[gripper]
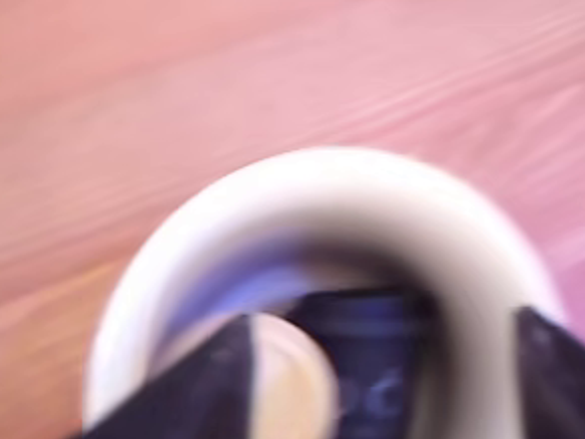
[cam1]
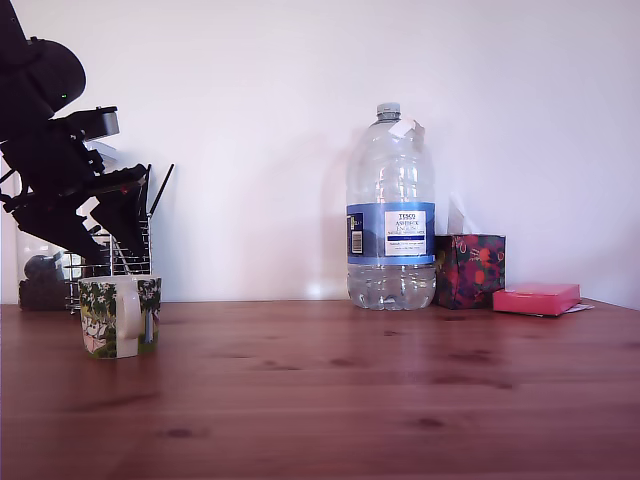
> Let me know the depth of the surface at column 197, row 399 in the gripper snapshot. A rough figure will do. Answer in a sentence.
The estimated depth of the surface at column 197, row 399 in the gripper snapshot from the camera is 10 centimeters.
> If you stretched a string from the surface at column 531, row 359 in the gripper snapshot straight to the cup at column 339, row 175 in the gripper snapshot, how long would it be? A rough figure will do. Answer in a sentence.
The segment joining the surface at column 531, row 359 in the gripper snapshot and the cup at column 339, row 175 in the gripper snapshot has a length of 6 centimeters.
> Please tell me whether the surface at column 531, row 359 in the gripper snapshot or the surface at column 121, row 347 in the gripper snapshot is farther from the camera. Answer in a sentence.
Between the surface at column 531, row 359 in the gripper snapshot and the surface at column 121, row 347 in the gripper snapshot, the object deeper in the scene is the surface at column 121, row 347 in the gripper snapshot.
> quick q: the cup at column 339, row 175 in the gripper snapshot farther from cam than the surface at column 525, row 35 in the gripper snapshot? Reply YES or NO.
NO
